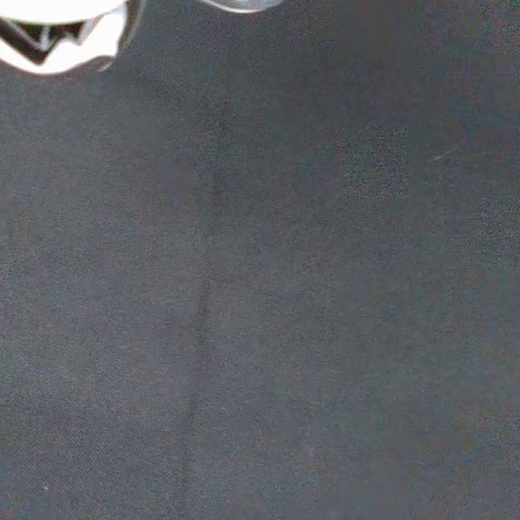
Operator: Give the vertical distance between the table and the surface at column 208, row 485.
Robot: 0.0 cm
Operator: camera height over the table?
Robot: 21.5 cm
